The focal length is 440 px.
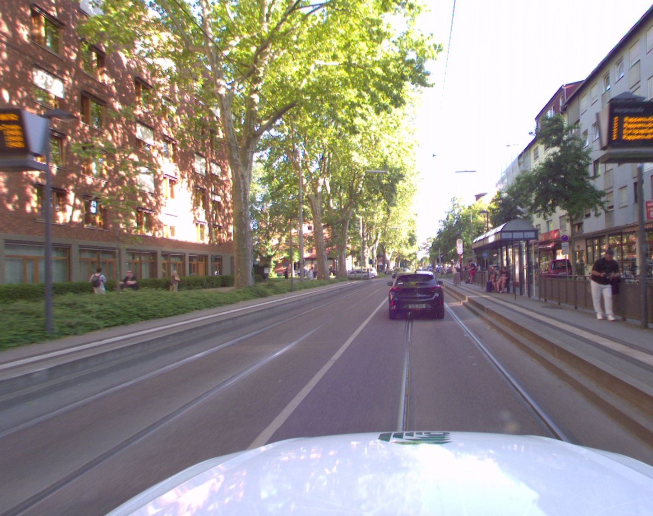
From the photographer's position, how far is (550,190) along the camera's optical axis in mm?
24330

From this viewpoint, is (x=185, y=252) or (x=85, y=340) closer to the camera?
(x=85, y=340)

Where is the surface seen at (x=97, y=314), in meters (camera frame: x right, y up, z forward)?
(-5.25, -1.33, 11.60)

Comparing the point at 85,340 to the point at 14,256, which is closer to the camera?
the point at 85,340

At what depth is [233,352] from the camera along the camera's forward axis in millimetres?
8934

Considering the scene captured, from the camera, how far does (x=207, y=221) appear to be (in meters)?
43.8

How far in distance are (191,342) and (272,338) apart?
1.68 metres

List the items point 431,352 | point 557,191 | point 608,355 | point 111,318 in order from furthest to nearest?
point 557,191, point 111,318, point 431,352, point 608,355

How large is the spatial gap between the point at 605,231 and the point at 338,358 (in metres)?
25.6

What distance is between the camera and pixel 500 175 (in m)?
57.6

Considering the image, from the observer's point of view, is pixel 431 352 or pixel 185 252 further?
pixel 185 252

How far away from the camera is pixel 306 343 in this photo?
932 centimetres

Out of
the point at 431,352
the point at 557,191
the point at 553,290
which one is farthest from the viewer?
the point at 557,191

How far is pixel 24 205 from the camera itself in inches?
975

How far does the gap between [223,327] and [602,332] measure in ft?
28.9

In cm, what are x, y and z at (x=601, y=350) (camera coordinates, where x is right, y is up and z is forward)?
(376, -125, 537)

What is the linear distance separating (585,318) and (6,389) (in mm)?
9928

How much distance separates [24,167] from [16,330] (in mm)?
3950

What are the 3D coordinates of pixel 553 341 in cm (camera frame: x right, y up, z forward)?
(355, -128, 627)

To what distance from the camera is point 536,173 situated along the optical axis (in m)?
24.6

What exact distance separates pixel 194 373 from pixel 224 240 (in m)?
40.9

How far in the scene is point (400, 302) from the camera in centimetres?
1253

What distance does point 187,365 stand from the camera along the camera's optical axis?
795 centimetres
